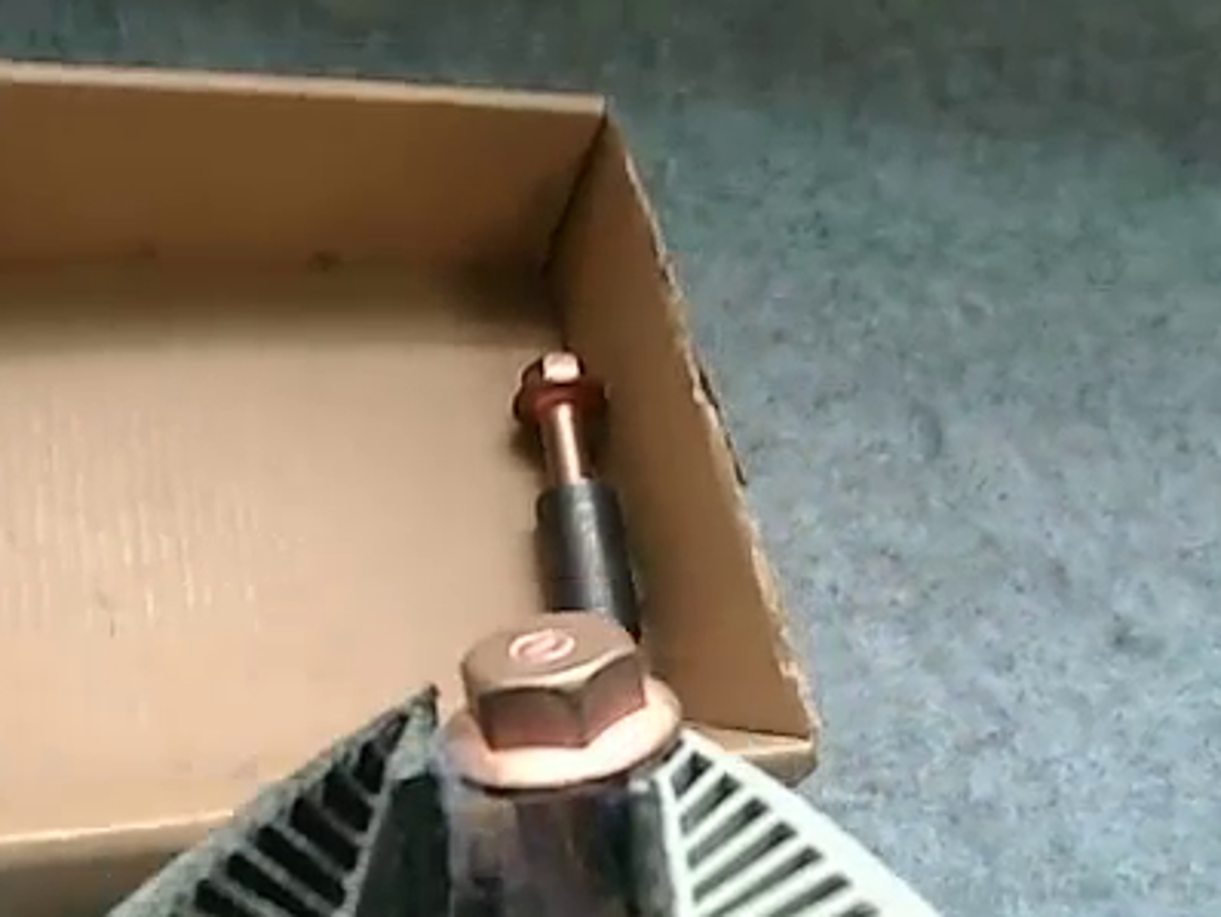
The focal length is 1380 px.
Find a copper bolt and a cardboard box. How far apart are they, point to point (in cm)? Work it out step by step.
Copper bolt: at (562, 403), depth ≈ 29.9 cm
Cardboard box: at (179, 479), depth ≈ 28.1 cm
Difference across the image ≈ 8.0 cm
Depth difference = 29.9 - 28.1 = 1.8 cm
Total distance = sqrt(difference across the image^2 + depth difference^2) = sqrt(8.0^2 + 1.8^2) = 8.2 cm
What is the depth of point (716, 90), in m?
0.384
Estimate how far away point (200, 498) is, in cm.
28.1
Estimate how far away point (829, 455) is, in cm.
33.0
